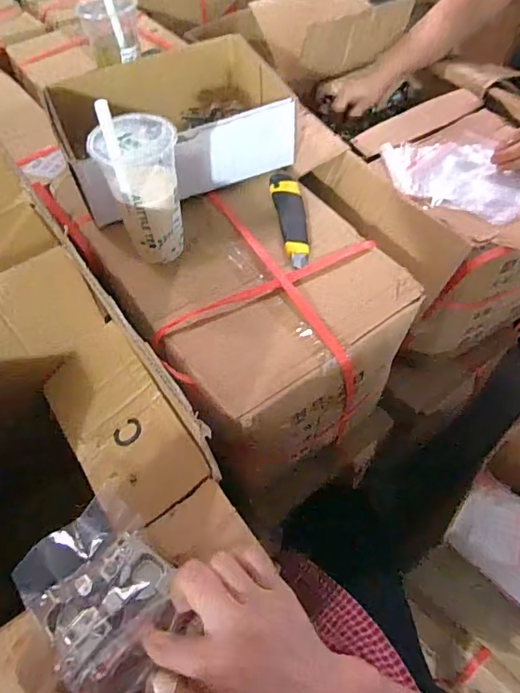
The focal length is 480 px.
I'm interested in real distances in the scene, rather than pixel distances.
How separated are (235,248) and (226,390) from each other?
0.666ft

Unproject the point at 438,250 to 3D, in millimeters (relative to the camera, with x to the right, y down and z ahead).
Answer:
(230, -124, 617)

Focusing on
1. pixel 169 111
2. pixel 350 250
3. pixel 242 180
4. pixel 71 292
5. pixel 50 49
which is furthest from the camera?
pixel 50 49

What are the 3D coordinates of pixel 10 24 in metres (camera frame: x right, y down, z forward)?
(-0.546, -0.704, 1.045)

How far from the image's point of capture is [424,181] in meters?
0.700

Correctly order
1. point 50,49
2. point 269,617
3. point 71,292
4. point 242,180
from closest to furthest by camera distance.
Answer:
point 269,617 < point 71,292 < point 242,180 < point 50,49

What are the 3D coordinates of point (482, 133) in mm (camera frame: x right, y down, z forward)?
(354, -339, 761)

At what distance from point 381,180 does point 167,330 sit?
1.181ft

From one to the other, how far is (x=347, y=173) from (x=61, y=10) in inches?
34.07

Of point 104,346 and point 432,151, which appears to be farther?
point 432,151

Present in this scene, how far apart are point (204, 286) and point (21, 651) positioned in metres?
0.398

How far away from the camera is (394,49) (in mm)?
869

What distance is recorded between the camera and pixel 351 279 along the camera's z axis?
1.929 feet

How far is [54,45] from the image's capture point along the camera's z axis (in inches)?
40.32

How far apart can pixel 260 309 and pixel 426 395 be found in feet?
1.539

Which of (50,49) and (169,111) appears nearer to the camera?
(169,111)

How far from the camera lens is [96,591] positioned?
37.9cm

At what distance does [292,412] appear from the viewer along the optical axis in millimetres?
528

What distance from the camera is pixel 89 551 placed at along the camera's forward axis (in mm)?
408

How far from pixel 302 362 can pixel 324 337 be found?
0.144 feet

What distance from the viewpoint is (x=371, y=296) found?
0.576 metres

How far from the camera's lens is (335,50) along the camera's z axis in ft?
2.632
